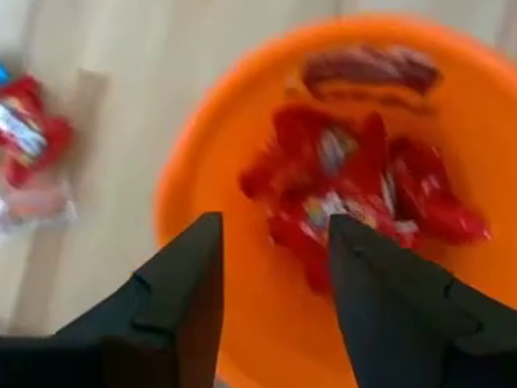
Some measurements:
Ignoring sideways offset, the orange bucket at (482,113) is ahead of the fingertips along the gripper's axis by 11.1 cm.
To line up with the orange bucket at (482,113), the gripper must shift right.
